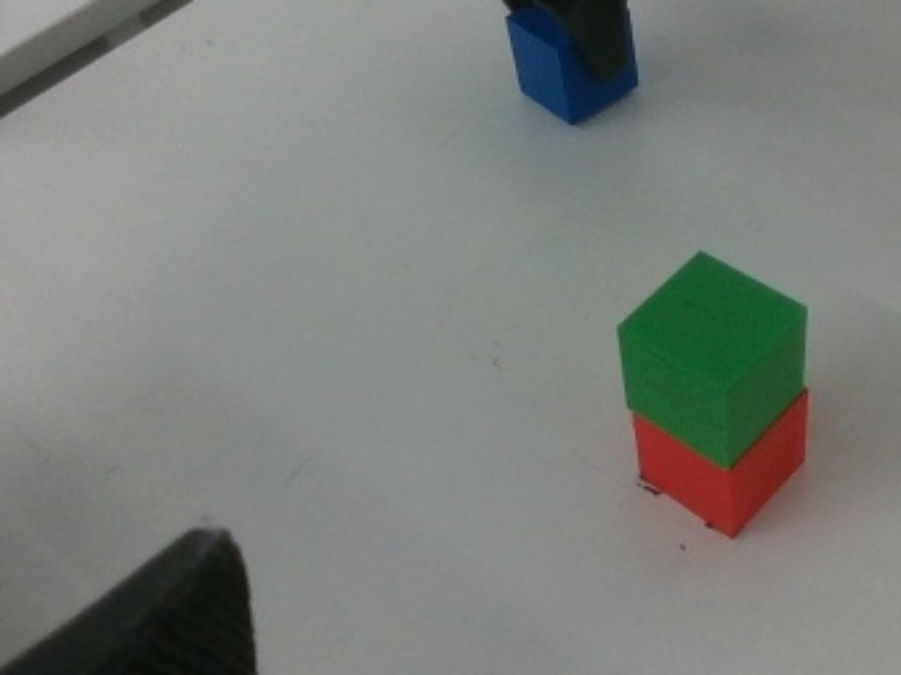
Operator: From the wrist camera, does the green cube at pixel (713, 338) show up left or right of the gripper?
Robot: Right.
